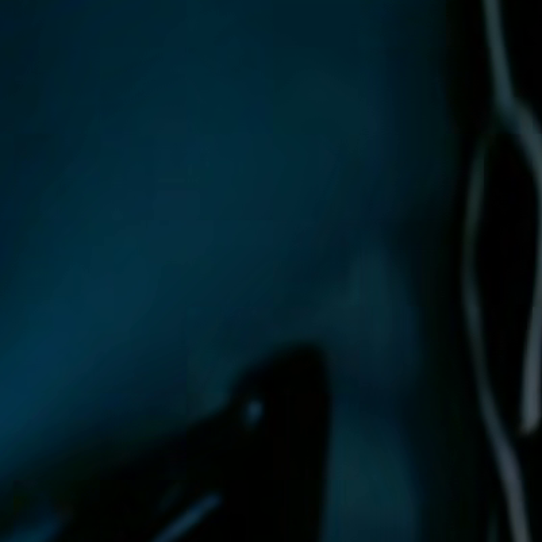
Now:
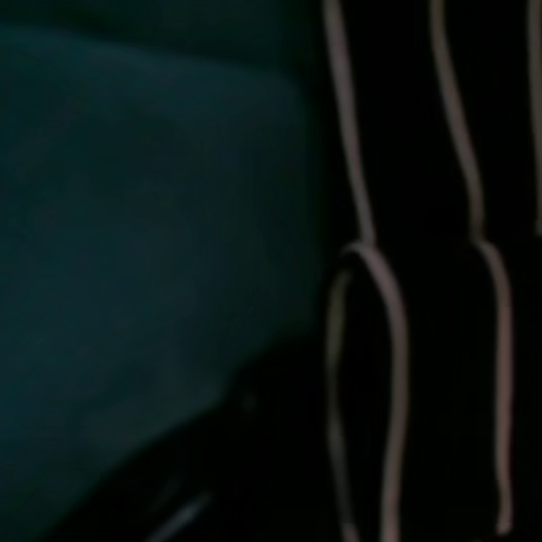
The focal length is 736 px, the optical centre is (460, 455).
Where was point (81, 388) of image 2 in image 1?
[242, 259]
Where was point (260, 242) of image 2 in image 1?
[399, 117]
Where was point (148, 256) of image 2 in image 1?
[298, 131]
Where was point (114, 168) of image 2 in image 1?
[266, 43]
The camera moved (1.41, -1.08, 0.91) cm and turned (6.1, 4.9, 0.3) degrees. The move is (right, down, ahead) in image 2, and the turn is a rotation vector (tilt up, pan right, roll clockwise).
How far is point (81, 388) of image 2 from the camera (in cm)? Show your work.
Same point in image 1: (242, 259)
Lens distortion: small
With the camera's turn undone = (242, 259) rotated by (-6.1, -4.9, -0.3) degrees = (177, 338)
Disparity in x = 177 − 81 = 96 px
Pixels from centre = 177 − 460 = -283 px
Depth = (focal length × move right − pixels from centre × move ahead) ÷ disparity = (736 × 1.41 − (-283) × 0.91) ÷ 96 = (1037.76 − (-257.53)) ÷ 96 = 1295.29 ÷ 96 = 13.5 cm
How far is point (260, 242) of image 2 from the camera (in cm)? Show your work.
Same point in image 1: (399, 117)
Lens distortion: small
With the camera's turn undone = (399, 117) rotated by (-6.1, -4.9, -0.3) degrees = (337, 205)
Disparity in x = 337 − 260 = 77 px
Pixels from centre = 337 − 460 = -123 px
Depth = (focal length × move right − pixels from centre × move ahead) ÷ disparity = (736 × 1.41 − (-123) × 0.91) ÷ 77 = (1037.76 − (-111.93)) ÷ 77 = 1149.69 ÷ 77 = 14.9 cm
